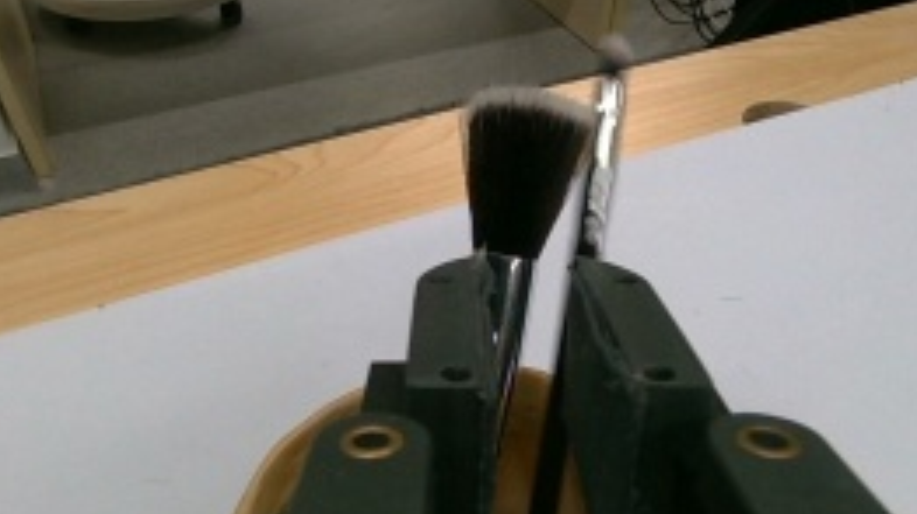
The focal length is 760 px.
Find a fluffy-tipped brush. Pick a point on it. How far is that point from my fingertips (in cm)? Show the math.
Where the fingertips would meet: pixel (514, 330), depth ≈ 11.4 cm
Fluffy-tipped brush: pixel (523, 166), depth ≈ 13.1 cm
Ahead = object depth − fingertip depth = 13.1 − 11.4 = 1.7 cm
Right of the fingertips ≈ 0.3 cm
Down from the fingertips ≈ -2.7 cm
Straight-line distance = √(ahead² + right² + down²) = √(1.7² + 0.3² + (-2.7)²) = 3.2 cm
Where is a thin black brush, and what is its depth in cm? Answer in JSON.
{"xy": [603, 138], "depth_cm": 13.7}
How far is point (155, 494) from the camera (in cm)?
22.2
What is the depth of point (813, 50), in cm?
46.2
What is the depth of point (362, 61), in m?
1.641
